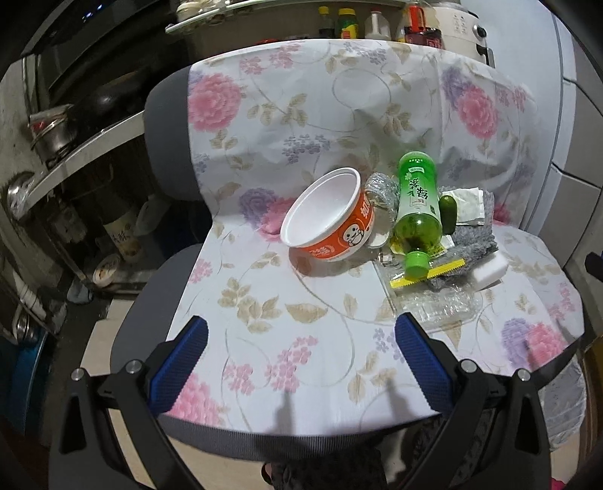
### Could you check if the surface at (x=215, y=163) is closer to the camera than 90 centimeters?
yes

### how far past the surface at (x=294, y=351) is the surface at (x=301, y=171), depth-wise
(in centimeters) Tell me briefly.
The surface at (x=301, y=171) is farther by 11.7 centimeters.

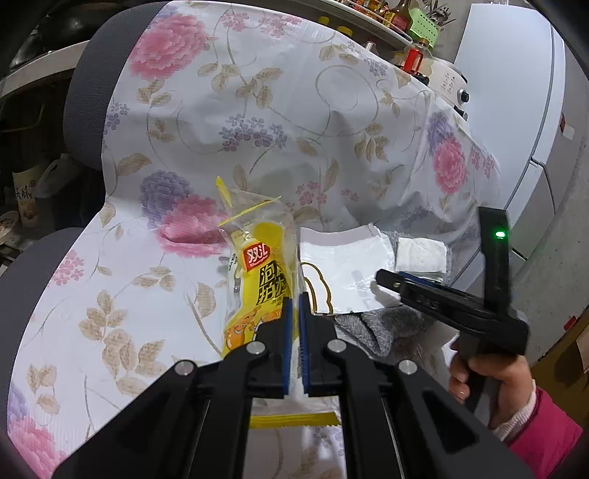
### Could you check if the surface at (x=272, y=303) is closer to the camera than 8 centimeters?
no

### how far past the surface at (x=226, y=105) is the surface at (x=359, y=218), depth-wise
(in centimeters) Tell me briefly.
The surface at (x=359, y=218) is farther by 14.0 centimeters.

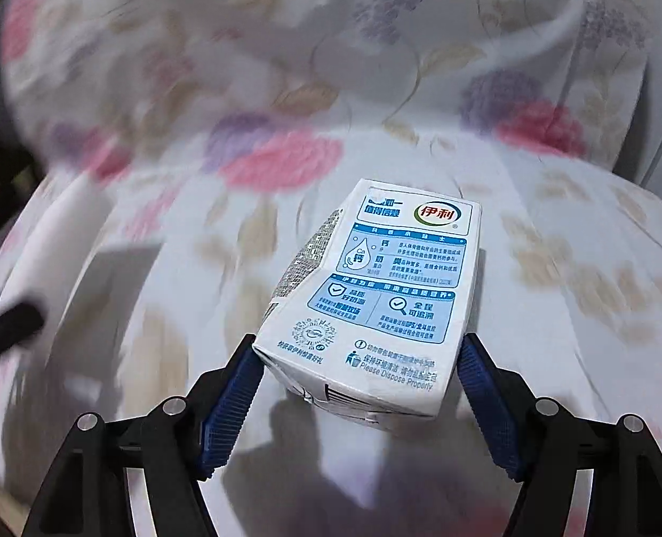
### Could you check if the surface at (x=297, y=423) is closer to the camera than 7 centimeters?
no

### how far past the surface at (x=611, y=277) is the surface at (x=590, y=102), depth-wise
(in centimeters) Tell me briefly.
The surface at (x=590, y=102) is farther by 3.2 centimeters.

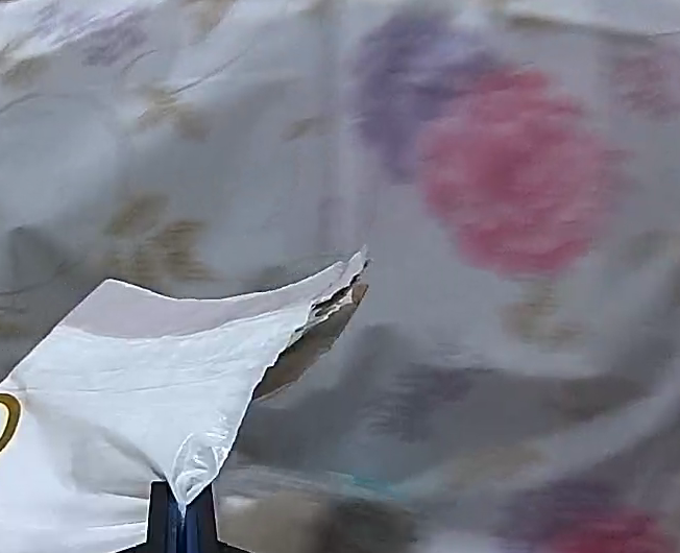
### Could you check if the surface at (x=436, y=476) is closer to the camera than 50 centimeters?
yes

